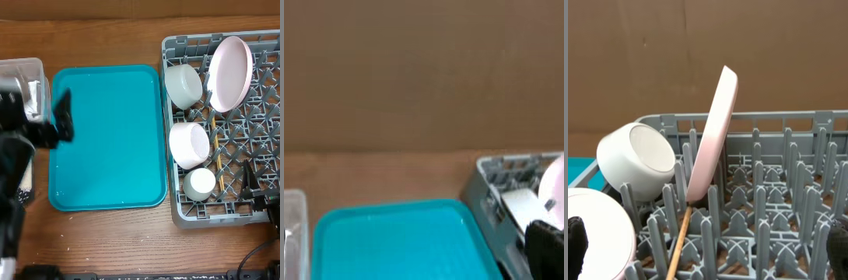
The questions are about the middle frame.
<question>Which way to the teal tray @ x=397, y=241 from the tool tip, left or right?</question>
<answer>left</answer>
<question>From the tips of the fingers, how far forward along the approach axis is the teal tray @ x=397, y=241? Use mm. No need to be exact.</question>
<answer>approximately 261 millimetres</answer>
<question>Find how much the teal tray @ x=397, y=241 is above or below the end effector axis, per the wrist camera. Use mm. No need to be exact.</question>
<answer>294 millimetres down</answer>
